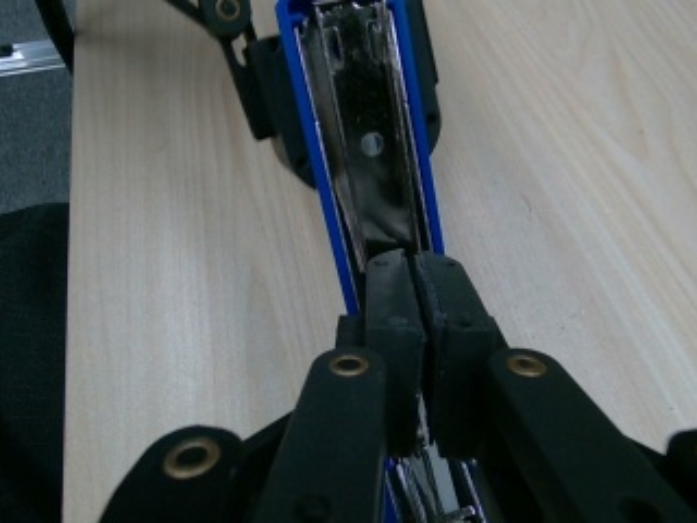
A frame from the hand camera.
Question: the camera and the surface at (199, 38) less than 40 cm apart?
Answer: Yep

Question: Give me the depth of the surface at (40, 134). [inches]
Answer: 38.7 in

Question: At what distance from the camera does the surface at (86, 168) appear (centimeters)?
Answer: 19.8 cm

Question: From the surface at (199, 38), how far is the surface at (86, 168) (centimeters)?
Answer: 8.6 cm

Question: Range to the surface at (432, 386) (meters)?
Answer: 0.077 m

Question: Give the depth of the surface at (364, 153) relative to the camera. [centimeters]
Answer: 9.4 cm

